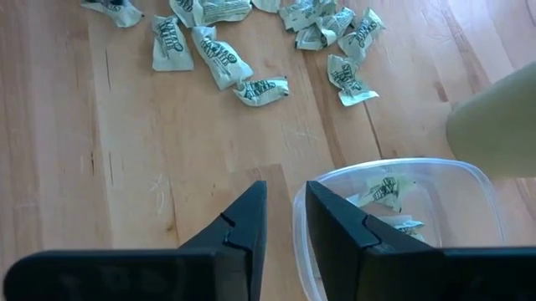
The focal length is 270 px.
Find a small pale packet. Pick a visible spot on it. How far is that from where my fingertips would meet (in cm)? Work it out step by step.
Where the fingertips would meet: pixel (292, 195), depth ≈ 10.9 cm
Small pale packet: pixel (356, 92), depth ≈ 23.8 cm
Forward = object depth − fingertip depth = 23.8 − 10.9 = 12.9 cm
Right of the fingertips ≈ 6.8 cm
Down from the fingertips ≈ -6.8 cm
Distance = √(forward² + right² + down²) = √(12.9² + 6.8² + (-6.8)²) = 16.1 cm
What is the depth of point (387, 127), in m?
0.243
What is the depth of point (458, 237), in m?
0.229
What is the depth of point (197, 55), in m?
0.234
